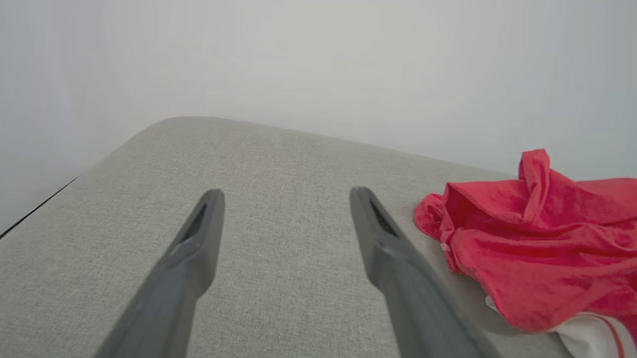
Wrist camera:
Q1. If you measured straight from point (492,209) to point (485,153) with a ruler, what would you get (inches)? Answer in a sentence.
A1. The actual distance between point (492,209) and point (485,153) is close to 19.0 inches.

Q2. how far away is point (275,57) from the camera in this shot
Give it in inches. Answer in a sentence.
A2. The distance between the camera and point (275,57) comes out to 23.0 inches.

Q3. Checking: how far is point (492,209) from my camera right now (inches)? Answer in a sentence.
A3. From where the picture was taken, point (492,209) is about 10.9 inches away.

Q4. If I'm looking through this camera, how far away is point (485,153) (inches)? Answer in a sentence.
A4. From where the picture was taken, point (485,153) is about 27.6 inches away.

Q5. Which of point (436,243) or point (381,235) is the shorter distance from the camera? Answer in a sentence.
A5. Of point (436,243) and point (381,235), the shallower in depth is point (381,235).

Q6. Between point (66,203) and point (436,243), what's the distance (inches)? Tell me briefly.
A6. The distance separating point (66,203) and point (436,243) is roughly 14.7 inches.

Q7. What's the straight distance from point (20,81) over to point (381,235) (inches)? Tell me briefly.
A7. Between point (20,81) and point (381,235), the distance is 31.7 inches.

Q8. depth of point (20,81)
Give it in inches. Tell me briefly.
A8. The depth of point (20,81) is 21.8 inches.

